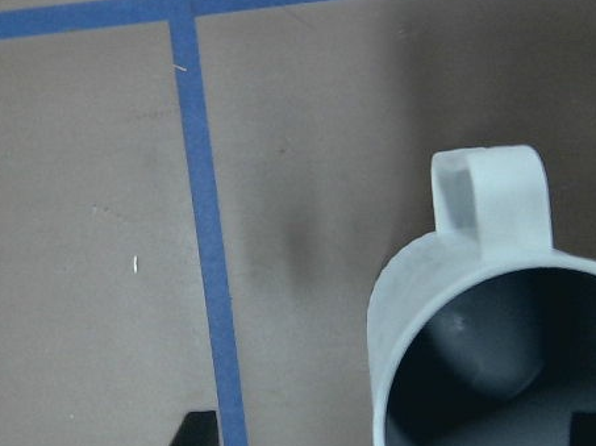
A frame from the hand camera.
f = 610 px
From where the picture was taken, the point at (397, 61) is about 9.0 inches away.
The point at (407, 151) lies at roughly 9.2 inches from the camera.
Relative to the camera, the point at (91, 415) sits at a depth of 10.0 inches.
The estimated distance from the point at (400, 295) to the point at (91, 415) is 5.7 inches.
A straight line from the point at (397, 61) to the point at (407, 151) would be 1.3 inches long.
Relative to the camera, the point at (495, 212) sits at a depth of 6.2 inches.
